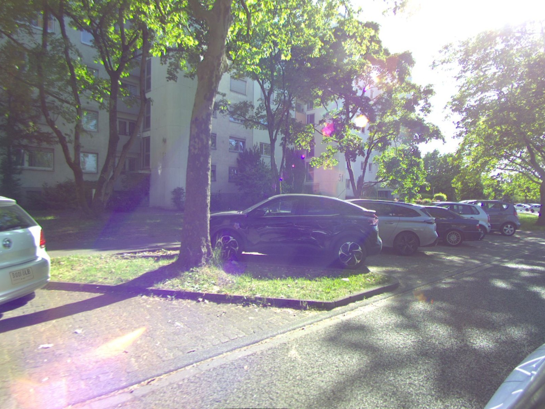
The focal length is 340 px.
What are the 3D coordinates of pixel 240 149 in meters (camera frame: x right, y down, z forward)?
(-3.14, -5.13, 32.78)

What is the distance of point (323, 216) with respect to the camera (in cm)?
727

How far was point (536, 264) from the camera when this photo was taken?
8.74 metres

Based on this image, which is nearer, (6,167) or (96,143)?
(6,167)

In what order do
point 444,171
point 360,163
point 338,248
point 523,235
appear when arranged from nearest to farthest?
1. point 338,248
2. point 523,235
3. point 360,163
4. point 444,171

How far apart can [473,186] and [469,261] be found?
5076cm

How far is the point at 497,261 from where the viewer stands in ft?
30.3

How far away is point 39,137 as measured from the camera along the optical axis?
16.8 meters

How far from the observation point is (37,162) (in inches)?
797

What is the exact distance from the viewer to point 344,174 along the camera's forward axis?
3933cm

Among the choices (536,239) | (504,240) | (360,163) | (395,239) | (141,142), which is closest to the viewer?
(395,239)

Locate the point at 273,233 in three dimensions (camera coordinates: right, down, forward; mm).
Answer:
(1, 602, 7361)

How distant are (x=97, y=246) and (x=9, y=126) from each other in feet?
41.6

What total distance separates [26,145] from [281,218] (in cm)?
1962

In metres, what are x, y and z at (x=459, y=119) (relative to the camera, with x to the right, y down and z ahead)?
(12.42, -5.43, 23.14)

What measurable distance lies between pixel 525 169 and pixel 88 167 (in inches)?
1873

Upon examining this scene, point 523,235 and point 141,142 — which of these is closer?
point 523,235

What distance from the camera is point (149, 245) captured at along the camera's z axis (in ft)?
26.9

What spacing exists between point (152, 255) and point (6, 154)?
1580 centimetres

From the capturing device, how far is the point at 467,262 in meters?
8.77

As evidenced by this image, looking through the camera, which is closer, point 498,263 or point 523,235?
point 498,263

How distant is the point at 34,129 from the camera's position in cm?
1596

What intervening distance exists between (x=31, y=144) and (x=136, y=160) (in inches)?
276
